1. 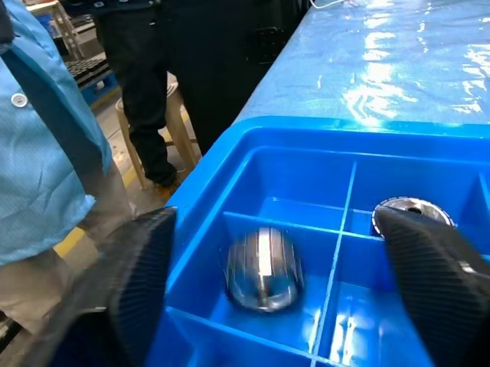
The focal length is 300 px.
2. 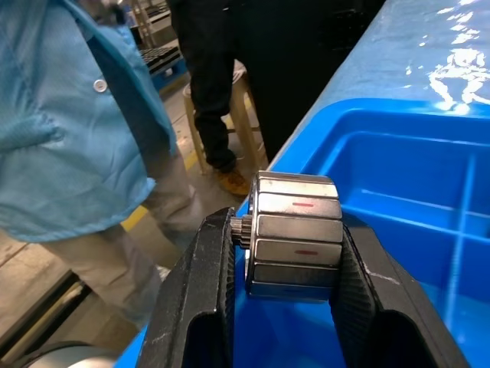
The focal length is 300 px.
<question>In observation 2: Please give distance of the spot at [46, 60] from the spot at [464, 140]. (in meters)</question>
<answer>0.449 m</answer>
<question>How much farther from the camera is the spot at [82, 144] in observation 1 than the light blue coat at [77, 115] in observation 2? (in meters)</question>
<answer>0.169 m</answer>
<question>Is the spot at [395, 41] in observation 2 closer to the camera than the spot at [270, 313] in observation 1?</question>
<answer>nope</answer>
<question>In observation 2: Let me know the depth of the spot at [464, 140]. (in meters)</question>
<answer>0.134 m</answer>
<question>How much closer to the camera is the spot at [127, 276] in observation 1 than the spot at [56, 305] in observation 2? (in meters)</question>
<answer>0.958 m</answer>
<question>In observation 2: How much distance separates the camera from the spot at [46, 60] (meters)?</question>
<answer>0.379 m</answer>
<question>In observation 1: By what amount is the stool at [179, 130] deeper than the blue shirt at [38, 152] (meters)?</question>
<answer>0.817 m</answer>
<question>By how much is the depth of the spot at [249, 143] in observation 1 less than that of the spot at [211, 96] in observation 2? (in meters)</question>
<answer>0.880 m</answer>
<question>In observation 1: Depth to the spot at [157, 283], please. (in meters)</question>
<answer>0.080 m</answer>
